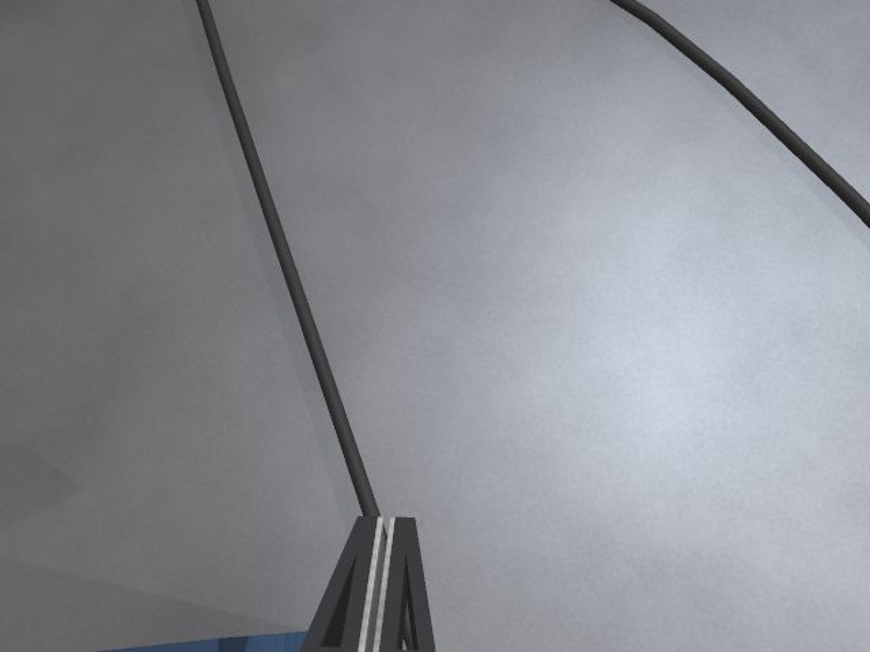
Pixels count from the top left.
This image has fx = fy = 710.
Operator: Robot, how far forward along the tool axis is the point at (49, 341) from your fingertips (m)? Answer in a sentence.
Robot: Ignoring sideways offset, the point at (49, 341) is ahead of the fingertips along the gripper's pointing direction by 0.069 m.
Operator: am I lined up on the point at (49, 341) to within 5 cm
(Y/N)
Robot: N
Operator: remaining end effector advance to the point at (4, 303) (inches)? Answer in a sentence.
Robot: For the fingertips to be even with the point at (4, 303), the arm must advance 3.1 in.
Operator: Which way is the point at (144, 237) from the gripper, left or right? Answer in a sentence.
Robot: The point at (144, 237) lies to the gripper's left.
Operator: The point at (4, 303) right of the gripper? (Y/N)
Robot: N
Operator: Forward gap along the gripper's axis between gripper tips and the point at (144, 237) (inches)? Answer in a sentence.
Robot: In the gripper's forward direction, the gap from the tips to the point at (144, 237) measures 3.6 in.
